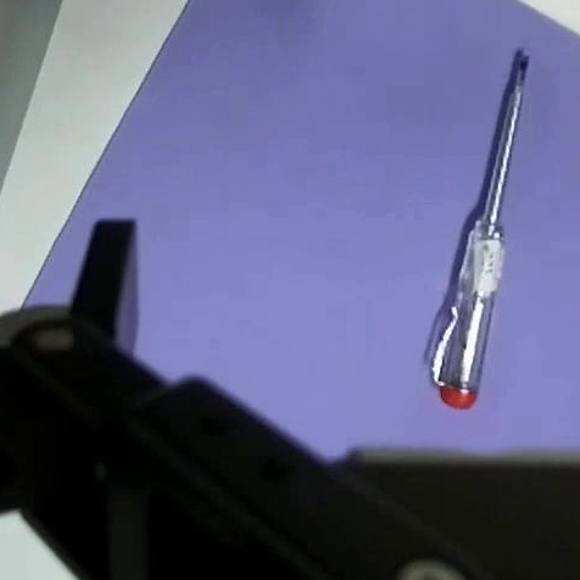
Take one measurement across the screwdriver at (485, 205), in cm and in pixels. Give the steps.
Physical span ≈ 14.3 cm
Endpoints: (446, 405), (517, 50)
Span in the image = √((517 − 446)² + (405 − 50)²) = 362 px
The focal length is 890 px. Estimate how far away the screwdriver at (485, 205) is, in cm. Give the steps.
Distance = focal length × physical span / span in the image = 890 × 14.3 / 362 = 35.2 cm
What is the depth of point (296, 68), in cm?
33.9
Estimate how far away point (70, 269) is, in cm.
35.6
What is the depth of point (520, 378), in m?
0.367
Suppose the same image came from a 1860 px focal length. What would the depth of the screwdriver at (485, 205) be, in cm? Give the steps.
Distance = focal length × physical span / span in the image = 1860 × 14.3 / 362 = 73.5 cm
